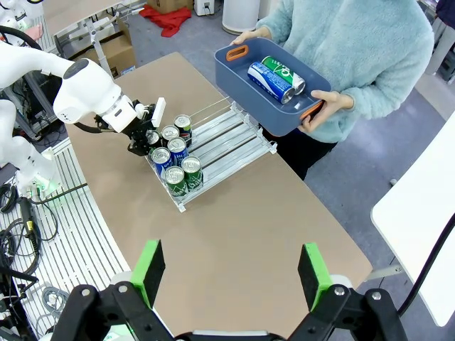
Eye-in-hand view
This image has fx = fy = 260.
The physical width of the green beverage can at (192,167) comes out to 2 inches.
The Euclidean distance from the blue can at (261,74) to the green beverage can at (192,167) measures 13 inches.
